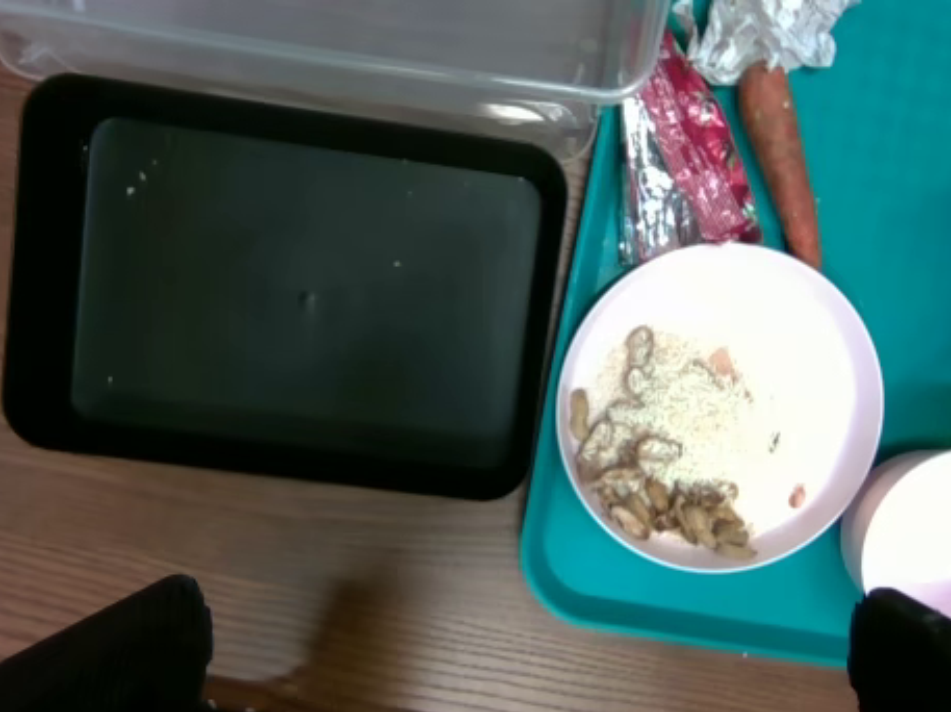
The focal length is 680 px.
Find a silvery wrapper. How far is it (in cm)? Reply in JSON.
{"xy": [773, 32], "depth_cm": 34.9}
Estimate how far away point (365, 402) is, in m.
0.39
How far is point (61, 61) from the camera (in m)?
0.34
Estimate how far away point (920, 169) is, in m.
0.39
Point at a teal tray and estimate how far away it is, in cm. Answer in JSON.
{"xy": [935, 115], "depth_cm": 38.9}
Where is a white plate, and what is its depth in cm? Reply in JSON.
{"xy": [735, 294], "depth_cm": 38.2}
